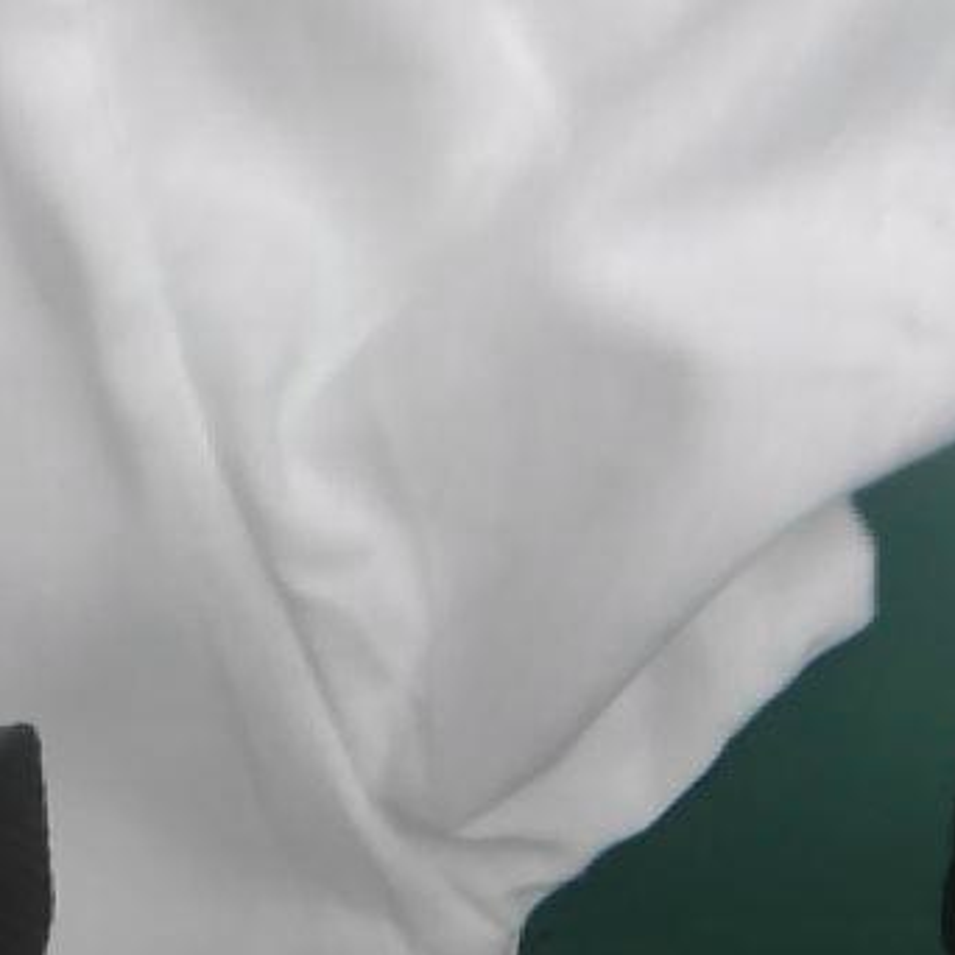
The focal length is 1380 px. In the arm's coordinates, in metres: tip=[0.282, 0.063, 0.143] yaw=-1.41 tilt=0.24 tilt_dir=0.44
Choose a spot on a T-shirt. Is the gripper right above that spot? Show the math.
T-shirt: at (434, 506)
Where the gripper would land: (529, 634)
Error right in the picture: about -0.013 m
Error up in the picture: about 0.017 m
Picture right, in the arm's axes = (cos(yaw), sin(yaw)) = (cos(-1.41), sin(-1.41)) = (0.160, -0.987)
Picture up, in the arm's axes = (-sin(yaw), cos(yaw)) = (0.987, 0.160)
Move = error right * picture right + error up * picture up = -0.013 * (0.160, -0.987) + 0.017 * (0.987, 0.160) = (0.015, 0.016) m
Target = tip + move = (0.282, 0.063) + (0.015, 0.016) = (0.297, 0.079) m
Distance to move = sqrt(0.015^2 + 0.016^2) = 0.022 m
Lined up (within 0.02 m)? 0.022 >= 0.02, so no
